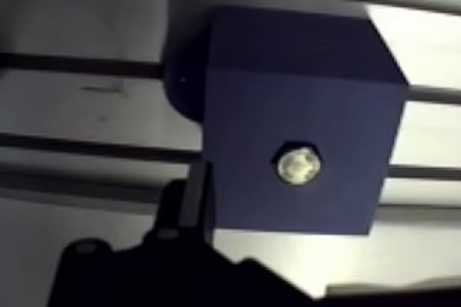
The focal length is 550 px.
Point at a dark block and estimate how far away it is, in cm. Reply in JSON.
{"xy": [306, 85], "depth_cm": 19.5}
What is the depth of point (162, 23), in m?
0.255
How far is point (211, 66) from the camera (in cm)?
19.4
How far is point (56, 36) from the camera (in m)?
0.258
